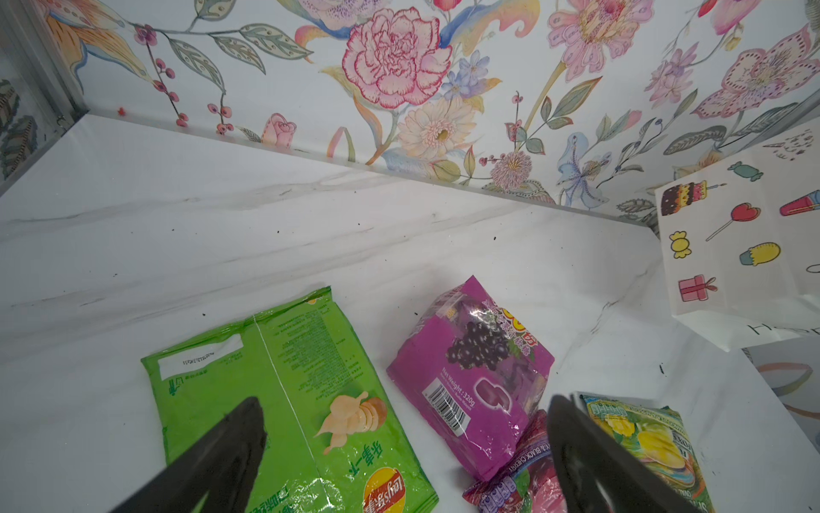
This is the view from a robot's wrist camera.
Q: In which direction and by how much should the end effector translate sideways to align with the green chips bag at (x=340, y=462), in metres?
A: Compared with the fingertips, the green chips bag at (x=340, y=462) sits off to the side by 0.056 metres to the left.
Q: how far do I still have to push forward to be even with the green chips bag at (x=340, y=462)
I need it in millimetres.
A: Counting only the direction the gripper points, the green chips bag at (x=340, y=462) is ahead of the jaw tips by 79 millimetres.
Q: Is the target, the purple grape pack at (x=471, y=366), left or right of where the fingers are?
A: To reach the purple grape pack at (x=471, y=366), the hand has to go right.
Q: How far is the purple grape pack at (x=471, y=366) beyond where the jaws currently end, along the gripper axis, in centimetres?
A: In the pointing direction, the distance still to close between the jaws and the purple grape pack at (x=471, y=366) is 14.3 centimetres.
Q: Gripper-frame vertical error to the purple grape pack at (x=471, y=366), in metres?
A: The TCP, moving up or down in the gripper's own frame to center on the purple grape pack at (x=471, y=366), needs to go 0.136 metres down.
